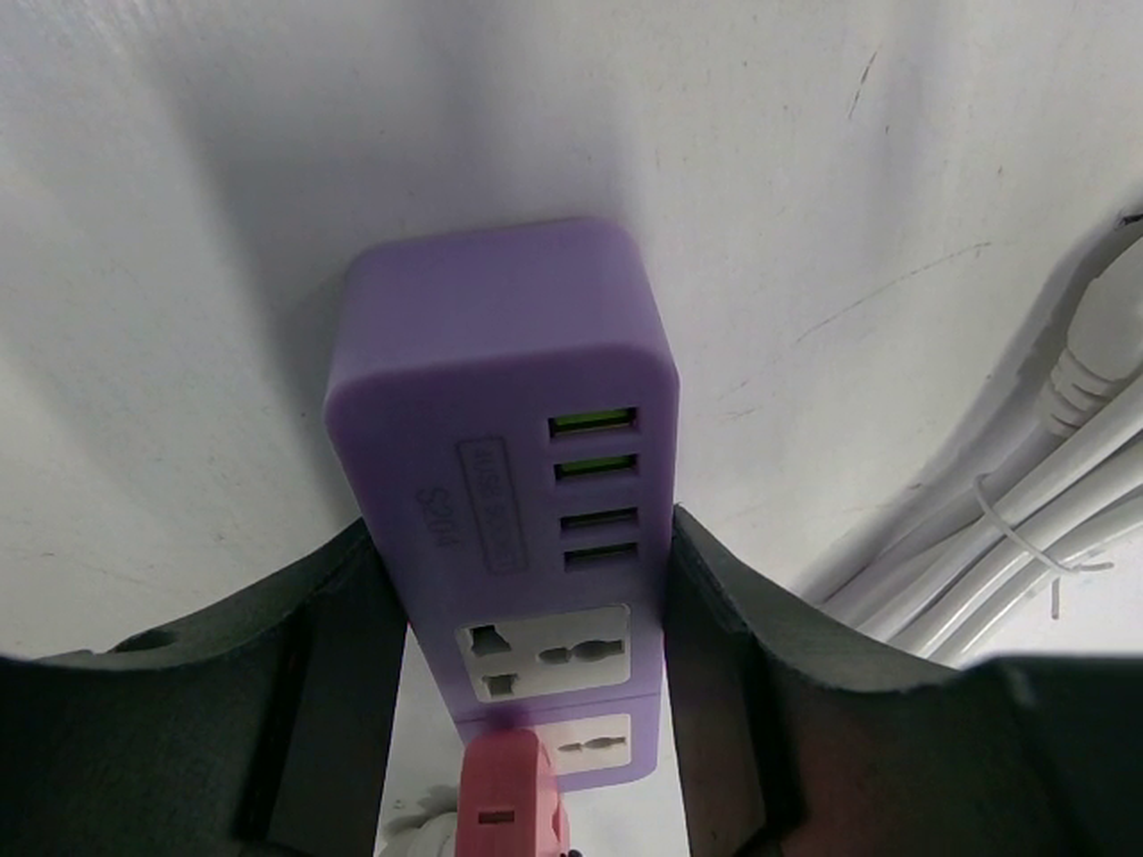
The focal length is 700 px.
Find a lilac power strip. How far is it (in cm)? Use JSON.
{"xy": [502, 400], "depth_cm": 9.0}
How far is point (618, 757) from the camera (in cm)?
17.8
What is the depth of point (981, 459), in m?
0.178
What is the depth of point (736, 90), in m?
0.100
